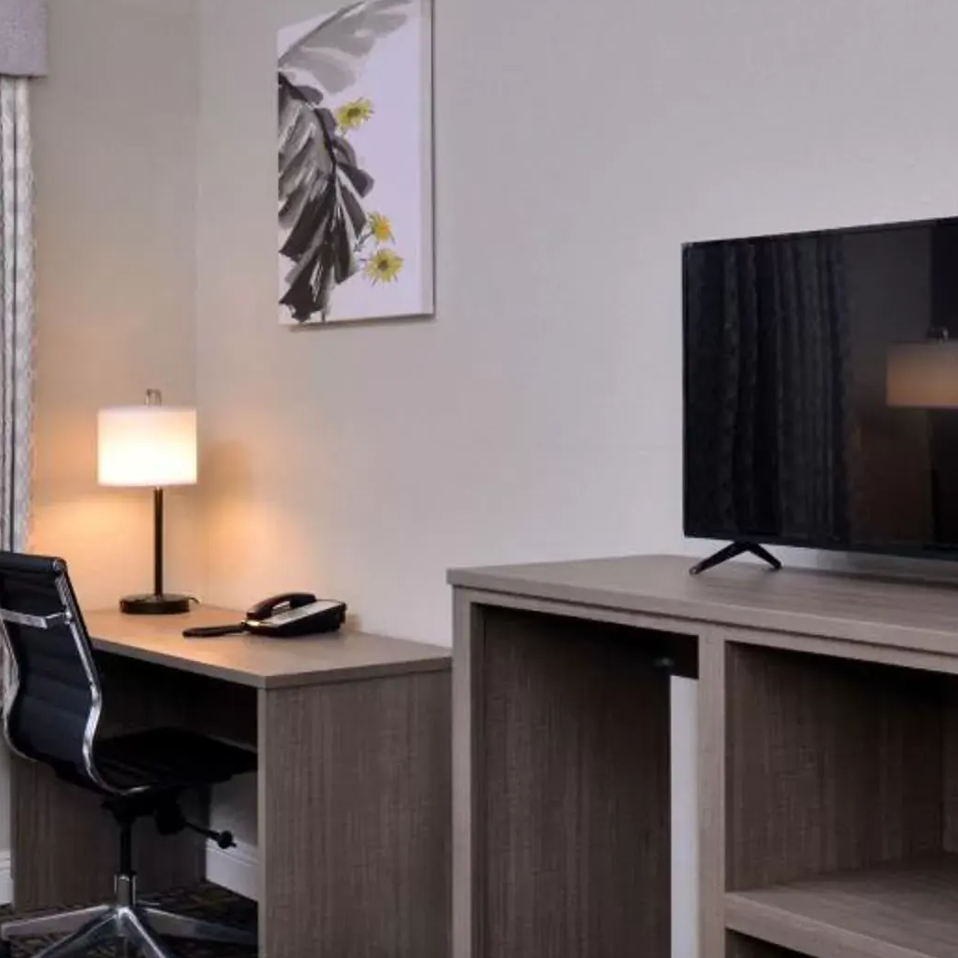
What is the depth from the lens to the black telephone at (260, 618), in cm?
430.1
